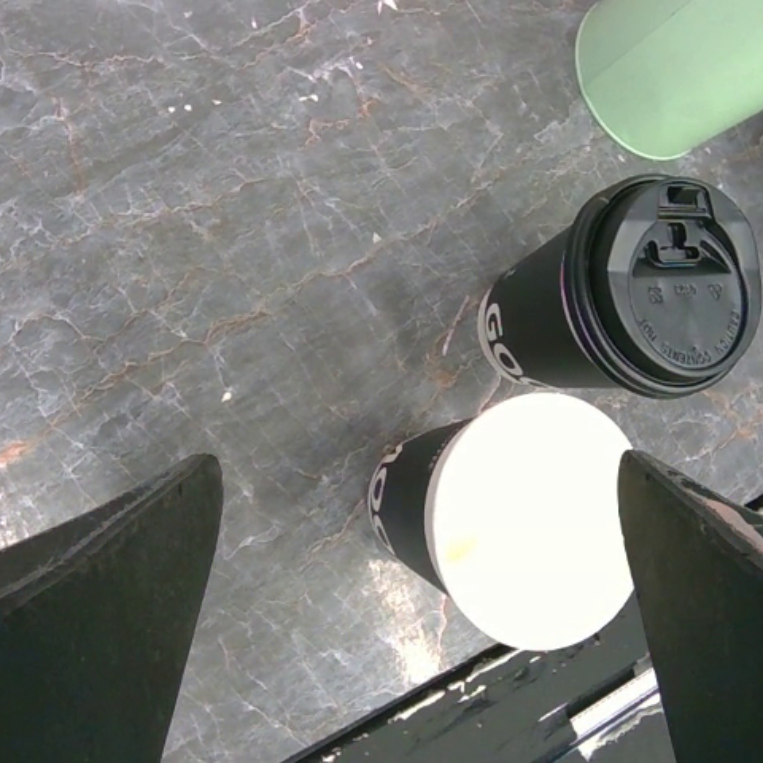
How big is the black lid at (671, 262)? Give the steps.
Physical size ≈ 8.1 cm
Edge pixels: (656, 181), (697, 389)
Size in pixels = √((697 - 656)² + (389 - 181)²) = 212 px
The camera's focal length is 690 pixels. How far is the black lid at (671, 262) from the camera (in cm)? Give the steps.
Depth = focal length · physical size / size in pixels = 690 · 8.1 / 212 = 26.4 cm
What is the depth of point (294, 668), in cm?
30.6
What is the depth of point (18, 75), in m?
0.284
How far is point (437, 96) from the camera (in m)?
0.364
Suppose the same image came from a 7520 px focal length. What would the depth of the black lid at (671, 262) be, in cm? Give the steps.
Depth = focal length · physical size / size in pixels = 7520 · 8.1 / 212 = 287.3 cm
